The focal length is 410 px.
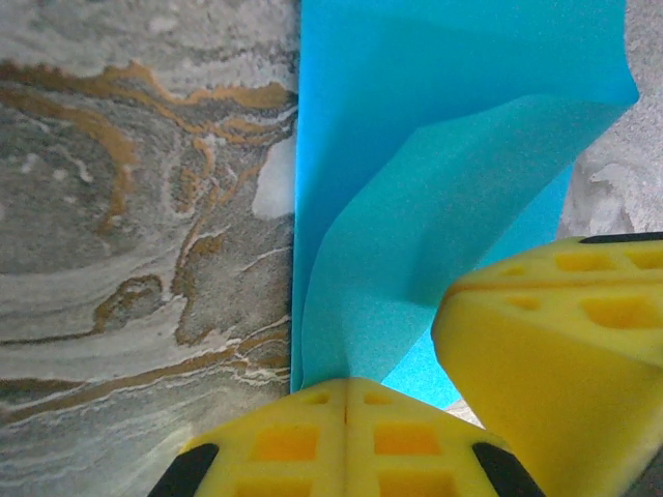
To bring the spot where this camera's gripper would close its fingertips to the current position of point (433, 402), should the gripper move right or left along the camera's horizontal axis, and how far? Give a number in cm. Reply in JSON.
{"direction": "right", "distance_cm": 2.7}

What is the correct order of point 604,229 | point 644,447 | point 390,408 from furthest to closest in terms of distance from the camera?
point 604,229
point 390,408
point 644,447

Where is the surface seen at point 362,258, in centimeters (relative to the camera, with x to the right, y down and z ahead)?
(0.5, 0.2, 7.9)

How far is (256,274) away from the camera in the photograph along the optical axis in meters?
0.068

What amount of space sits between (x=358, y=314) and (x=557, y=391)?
0.038m

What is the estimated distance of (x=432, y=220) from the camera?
0.284ft

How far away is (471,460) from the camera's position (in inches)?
2.27

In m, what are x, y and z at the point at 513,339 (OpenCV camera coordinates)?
(0.029, 0.015, 0.067)

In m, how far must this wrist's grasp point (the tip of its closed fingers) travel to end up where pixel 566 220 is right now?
0.095

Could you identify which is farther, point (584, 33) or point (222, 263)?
point (584, 33)

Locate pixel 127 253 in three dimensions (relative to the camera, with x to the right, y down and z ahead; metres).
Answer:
(-0.028, 0.001, 0.055)

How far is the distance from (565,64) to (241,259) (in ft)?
0.287

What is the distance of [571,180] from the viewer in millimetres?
125

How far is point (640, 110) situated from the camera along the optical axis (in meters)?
0.137

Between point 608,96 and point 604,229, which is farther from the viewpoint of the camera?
point 604,229

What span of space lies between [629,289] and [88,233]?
84mm

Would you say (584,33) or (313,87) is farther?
(584,33)

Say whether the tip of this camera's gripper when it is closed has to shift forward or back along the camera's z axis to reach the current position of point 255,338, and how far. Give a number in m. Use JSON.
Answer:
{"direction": "back", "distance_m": 0.020}

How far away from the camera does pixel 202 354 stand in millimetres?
68

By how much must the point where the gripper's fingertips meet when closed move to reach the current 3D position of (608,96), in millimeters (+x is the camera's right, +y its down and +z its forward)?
(73, -76, 16)

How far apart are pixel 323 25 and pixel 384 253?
0.042 metres

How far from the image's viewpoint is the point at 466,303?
75 millimetres

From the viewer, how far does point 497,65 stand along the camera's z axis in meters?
0.082

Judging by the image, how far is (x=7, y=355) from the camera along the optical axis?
5.0 centimetres

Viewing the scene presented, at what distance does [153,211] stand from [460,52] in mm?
61

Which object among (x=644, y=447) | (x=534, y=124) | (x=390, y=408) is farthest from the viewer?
(x=534, y=124)
